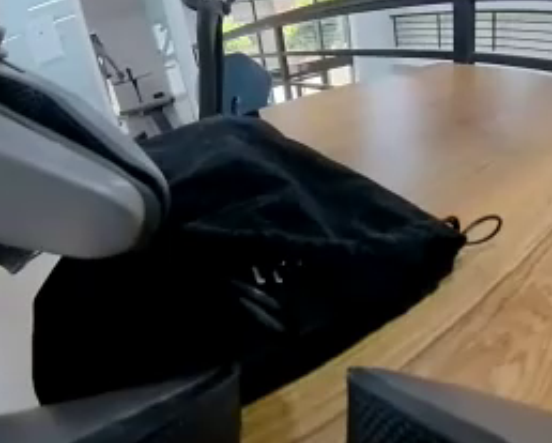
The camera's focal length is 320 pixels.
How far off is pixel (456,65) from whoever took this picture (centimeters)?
68.2
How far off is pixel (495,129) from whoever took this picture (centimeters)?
32.0
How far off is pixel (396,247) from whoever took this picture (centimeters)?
15.3
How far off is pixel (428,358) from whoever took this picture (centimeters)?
13.2
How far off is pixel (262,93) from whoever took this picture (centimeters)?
169.7
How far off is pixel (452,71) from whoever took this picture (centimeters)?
62.4
